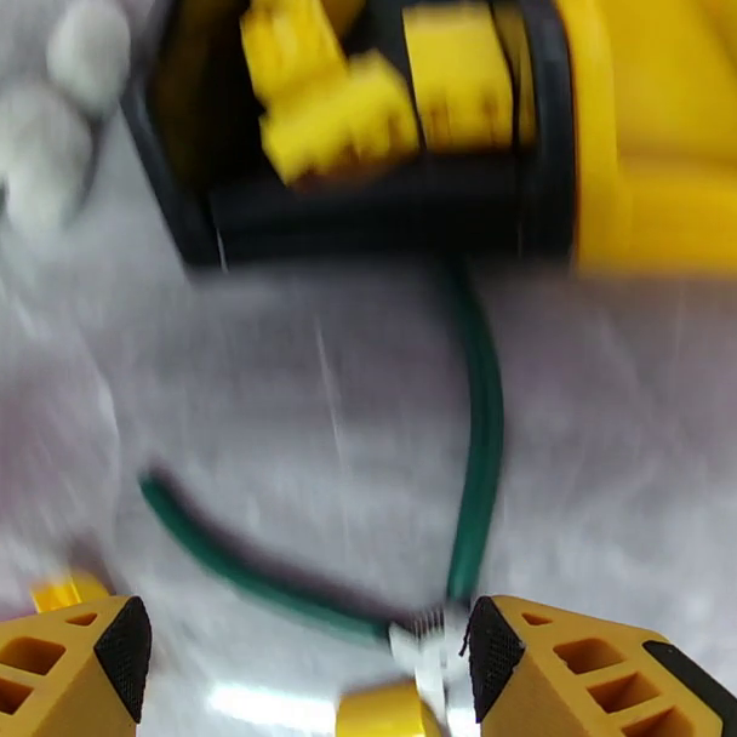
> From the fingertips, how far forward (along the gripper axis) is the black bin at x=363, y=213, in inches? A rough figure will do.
3
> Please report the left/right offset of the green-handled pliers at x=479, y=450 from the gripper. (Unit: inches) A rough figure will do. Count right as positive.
2
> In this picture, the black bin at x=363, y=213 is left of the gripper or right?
right
